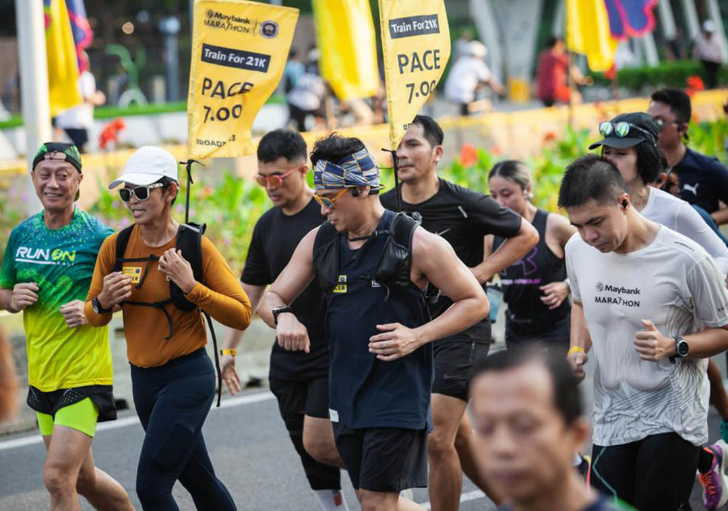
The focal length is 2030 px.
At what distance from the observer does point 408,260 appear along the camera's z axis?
28.5 feet

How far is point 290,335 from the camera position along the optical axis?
29.0 ft

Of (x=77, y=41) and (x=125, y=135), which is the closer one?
(x=77, y=41)

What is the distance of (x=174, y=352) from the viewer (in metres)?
9.69

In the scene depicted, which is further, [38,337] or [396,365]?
[38,337]

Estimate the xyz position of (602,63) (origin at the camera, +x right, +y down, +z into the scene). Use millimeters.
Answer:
(3451, -2775, 29297)

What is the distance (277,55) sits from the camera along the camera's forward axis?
11822mm

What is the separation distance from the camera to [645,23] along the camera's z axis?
37540mm

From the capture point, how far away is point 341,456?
9.36 metres

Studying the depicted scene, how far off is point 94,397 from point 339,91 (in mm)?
14246

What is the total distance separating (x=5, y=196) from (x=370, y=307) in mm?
15088

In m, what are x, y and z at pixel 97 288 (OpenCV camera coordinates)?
(-1.30, 0.16, 9.87)

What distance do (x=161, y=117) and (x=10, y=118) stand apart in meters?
4.14

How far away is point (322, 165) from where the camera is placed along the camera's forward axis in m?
8.88

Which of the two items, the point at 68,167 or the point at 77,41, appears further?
the point at 77,41

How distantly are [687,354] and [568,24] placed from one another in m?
21.4

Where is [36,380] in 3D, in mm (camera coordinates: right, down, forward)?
(-1677, 638, 10374)

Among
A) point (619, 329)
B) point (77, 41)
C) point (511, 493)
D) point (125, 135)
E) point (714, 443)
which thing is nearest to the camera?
point (511, 493)

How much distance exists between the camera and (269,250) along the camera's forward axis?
11.3 meters

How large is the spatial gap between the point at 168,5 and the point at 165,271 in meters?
65.4

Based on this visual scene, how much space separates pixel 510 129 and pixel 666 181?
22018 mm

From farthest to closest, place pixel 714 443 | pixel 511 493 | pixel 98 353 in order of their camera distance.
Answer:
pixel 714 443
pixel 98 353
pixel 511 493

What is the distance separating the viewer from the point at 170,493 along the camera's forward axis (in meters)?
9.61
